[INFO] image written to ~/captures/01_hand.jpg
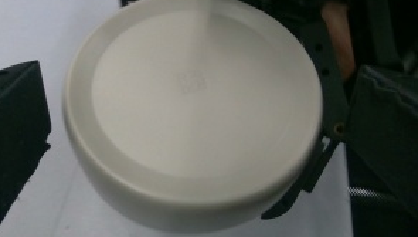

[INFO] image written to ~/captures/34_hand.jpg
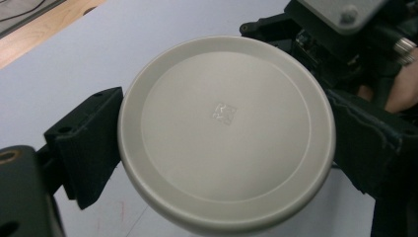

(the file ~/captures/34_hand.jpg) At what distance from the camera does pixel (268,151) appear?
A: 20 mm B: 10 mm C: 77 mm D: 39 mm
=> C
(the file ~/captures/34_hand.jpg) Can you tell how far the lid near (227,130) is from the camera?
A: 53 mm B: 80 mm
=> B
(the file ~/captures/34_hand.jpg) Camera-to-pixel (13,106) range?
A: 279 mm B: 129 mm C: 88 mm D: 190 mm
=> A
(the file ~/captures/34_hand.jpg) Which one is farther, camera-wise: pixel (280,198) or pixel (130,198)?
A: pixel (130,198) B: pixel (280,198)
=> A
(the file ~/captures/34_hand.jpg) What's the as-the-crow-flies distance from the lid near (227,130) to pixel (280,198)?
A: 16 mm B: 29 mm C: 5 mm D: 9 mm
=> B
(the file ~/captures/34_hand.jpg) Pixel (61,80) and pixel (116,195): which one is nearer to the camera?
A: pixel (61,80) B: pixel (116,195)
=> B
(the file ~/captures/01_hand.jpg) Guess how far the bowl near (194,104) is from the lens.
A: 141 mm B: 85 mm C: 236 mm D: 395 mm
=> B
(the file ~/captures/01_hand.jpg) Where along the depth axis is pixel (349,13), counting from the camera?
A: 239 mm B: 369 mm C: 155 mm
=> C
